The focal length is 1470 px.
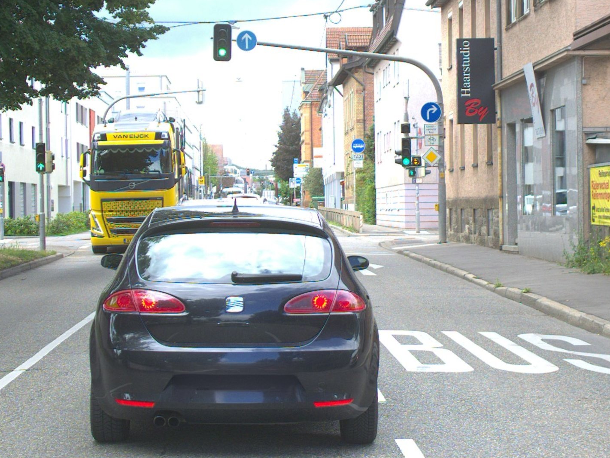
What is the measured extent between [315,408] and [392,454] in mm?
881

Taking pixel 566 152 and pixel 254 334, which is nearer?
pixel 254 334

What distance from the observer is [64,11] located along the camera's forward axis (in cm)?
3065

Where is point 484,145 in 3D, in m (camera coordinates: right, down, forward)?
(4.80, -2.22, 39.56)

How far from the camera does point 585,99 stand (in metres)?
26.9

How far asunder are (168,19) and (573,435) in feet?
88.8

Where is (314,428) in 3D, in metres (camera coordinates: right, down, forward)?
(0.05, 1.11, 8.23)

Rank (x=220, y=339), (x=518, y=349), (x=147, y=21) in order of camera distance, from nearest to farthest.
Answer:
(x=220, y=339) < (x=518, y=349) < (x=147, y=21)

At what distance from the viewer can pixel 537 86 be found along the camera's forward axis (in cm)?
3147

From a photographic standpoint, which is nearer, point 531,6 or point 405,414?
point 405,414

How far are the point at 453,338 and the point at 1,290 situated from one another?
39.8 ft

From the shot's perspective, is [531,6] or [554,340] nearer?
[554,340]

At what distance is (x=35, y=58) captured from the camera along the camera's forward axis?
32405 millimetres

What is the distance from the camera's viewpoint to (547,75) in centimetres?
2970

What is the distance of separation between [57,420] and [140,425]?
199 cm

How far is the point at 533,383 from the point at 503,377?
14.7 inches

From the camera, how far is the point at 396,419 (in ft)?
33.0

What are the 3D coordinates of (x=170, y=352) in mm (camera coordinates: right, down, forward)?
(-745, 679, 8141)

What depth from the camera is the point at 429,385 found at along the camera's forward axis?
1200 cm

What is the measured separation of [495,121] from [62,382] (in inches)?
939

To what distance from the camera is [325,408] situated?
8.17 m

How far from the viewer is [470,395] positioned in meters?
11.4

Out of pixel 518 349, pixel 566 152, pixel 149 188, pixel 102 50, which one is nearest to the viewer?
pixel 518 349
